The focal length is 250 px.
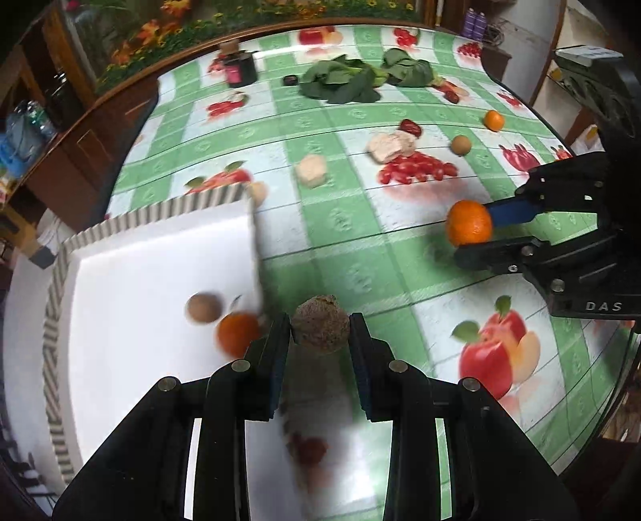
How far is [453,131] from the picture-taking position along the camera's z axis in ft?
0.836

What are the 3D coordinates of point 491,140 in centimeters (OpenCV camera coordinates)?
(24.4, -17.0, 25.2)

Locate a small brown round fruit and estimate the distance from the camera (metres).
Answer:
(204, 307), 0.151 metres

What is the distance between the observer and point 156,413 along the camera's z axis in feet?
0.167

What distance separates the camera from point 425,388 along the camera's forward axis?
0.067 m

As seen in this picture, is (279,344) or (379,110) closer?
(279,344)

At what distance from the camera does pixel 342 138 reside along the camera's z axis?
0.806 feet

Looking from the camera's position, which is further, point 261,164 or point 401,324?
point 261,164

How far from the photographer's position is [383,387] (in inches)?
2.87

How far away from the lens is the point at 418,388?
0.220ft

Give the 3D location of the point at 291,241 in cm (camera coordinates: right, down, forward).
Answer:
(-2.0, -1.6, 19.3)

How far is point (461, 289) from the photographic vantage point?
16.7cm

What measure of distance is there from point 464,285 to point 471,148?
19.0 centimetres

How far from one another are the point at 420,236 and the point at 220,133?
26.4 centimetres

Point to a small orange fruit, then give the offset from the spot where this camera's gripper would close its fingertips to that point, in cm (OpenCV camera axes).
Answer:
[238,335], offset (-4.5, 0.8, 0.3)

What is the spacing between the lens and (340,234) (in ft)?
0.635

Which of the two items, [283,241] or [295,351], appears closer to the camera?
[295,351]

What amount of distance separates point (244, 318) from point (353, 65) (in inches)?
14.99

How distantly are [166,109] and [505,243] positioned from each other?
0.530 m
